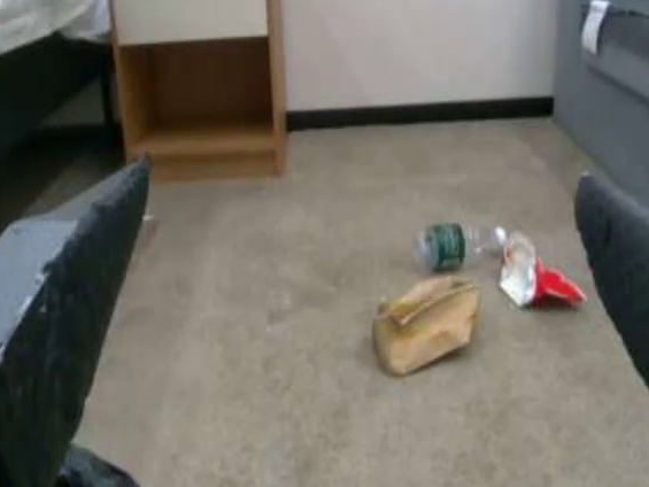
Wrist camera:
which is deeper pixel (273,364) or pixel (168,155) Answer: Pixel (168,155).
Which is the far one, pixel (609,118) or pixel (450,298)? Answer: Looks like pixel (609,118).
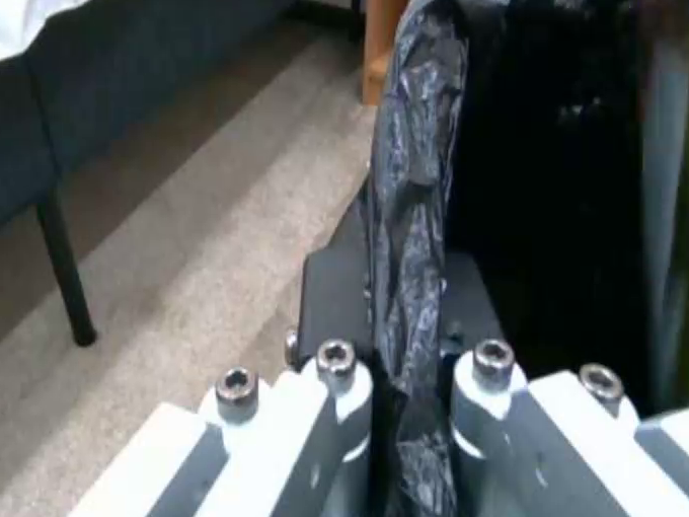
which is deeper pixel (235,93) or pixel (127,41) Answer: Pixel (235,93).
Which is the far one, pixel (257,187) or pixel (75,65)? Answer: Looks like pixel (257,187).
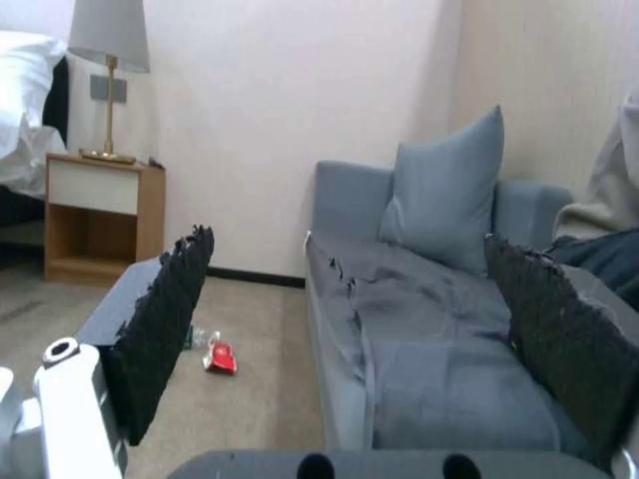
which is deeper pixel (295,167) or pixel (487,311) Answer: Pixel (295,167).
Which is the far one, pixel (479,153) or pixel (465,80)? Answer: Looks like pixel (465,80).
